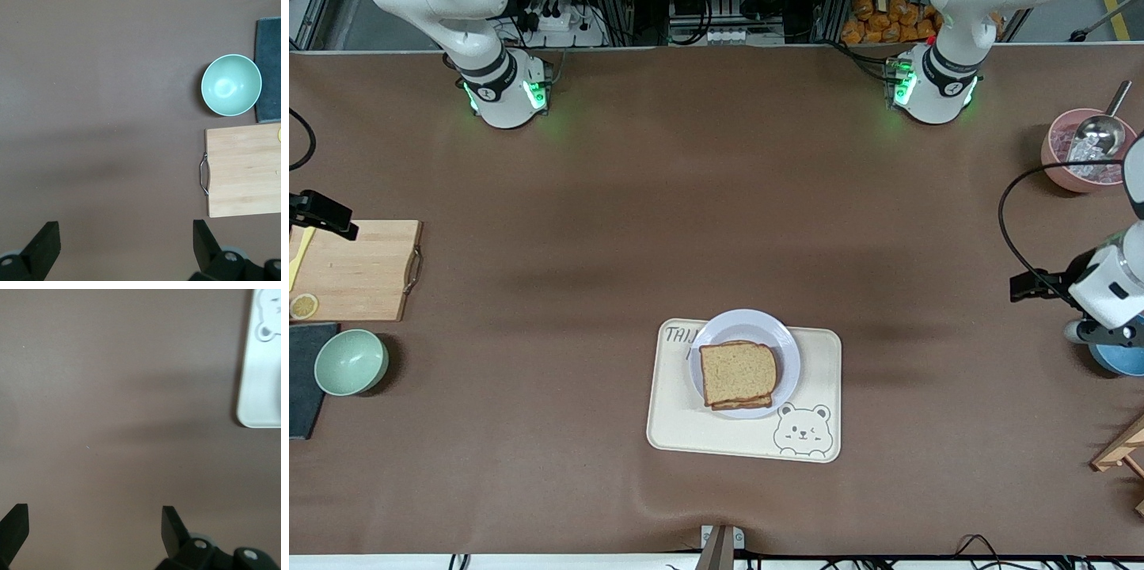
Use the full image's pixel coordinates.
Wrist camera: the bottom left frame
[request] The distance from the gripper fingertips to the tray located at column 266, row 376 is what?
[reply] 42.2 centimetres
